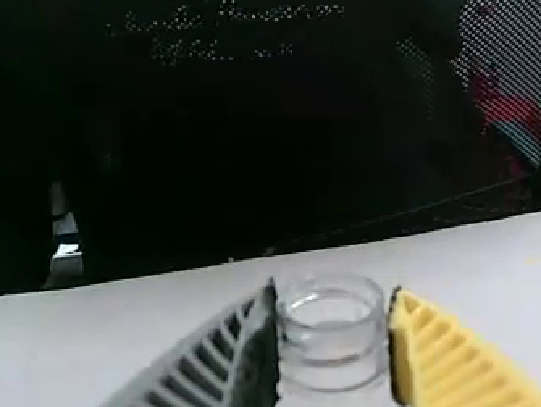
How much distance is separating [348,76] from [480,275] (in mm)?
234

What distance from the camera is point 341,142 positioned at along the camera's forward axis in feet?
2.018

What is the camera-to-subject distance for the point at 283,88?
1.895 ft

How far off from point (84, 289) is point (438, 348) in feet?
1.159

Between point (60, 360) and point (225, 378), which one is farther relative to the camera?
point (60, 360)

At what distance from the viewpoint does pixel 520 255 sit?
0.411 metres

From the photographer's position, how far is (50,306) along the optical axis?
1.390 ft

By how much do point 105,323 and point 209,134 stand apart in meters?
0.233

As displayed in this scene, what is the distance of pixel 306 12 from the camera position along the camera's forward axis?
54.0cm

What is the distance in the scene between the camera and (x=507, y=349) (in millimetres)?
345

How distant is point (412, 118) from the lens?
0.607m

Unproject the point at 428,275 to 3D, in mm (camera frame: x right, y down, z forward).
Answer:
(89, 41, 406)

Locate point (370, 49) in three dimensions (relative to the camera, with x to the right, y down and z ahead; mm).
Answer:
(78, -122, 565)

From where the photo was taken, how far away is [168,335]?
386 millimetres

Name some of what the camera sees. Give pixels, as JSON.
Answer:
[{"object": "bottle", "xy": [330, 336]}]

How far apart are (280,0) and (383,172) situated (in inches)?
7.33
